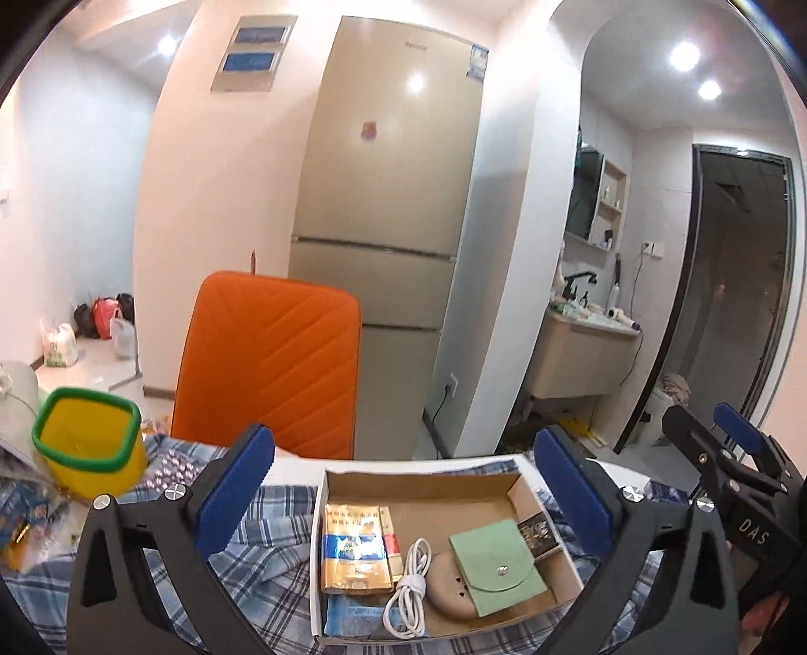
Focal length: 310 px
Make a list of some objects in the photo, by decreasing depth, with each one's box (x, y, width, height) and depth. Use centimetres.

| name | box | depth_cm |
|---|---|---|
| bathroom sink cabinet | [525, 309, 115, 90] | 131.6 |
| beige refrigerator | [290, 17, 197, 443] | 82.7 |
| orange chair | [171, 272, 190, 187] | 52.0 |
| open cardboard box | [310, 471, 273, 174] | 31.5 |
| green snap pouch | [449, 519, 98, 98] | 22.4 |
| brown round case | [426, 551, 52, 69] | 20.3 |
| gold blue packet | [321, 504, 72, 90] | 20.0 |
| white coiled cable | [383, 538, 49, 102] | 18.2 |

